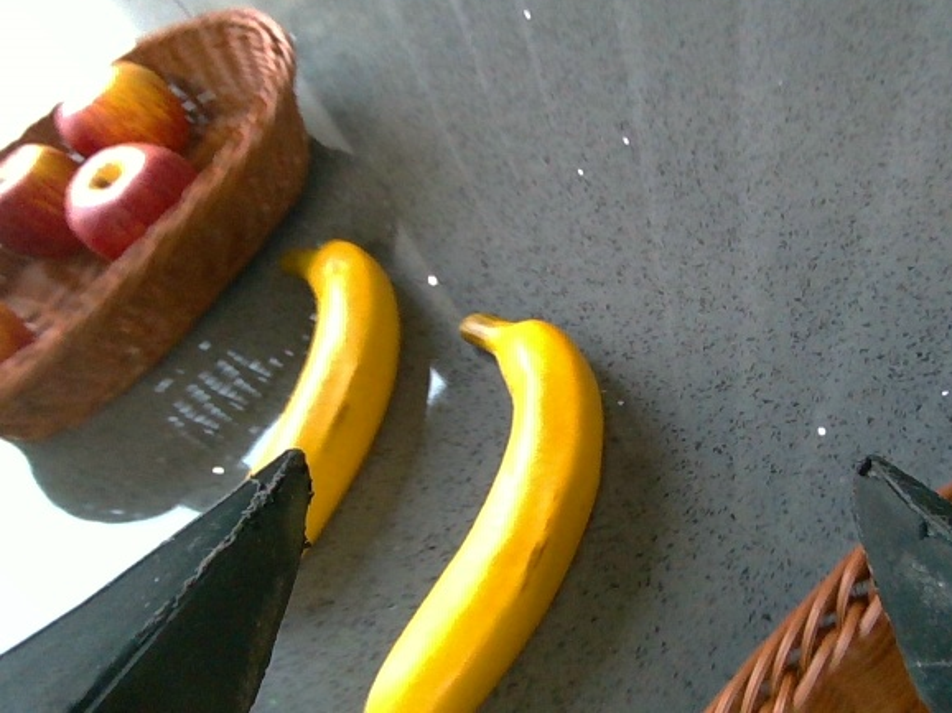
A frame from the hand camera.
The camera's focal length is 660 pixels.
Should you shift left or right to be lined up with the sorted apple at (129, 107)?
left
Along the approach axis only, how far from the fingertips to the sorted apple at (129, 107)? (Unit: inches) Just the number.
14.0
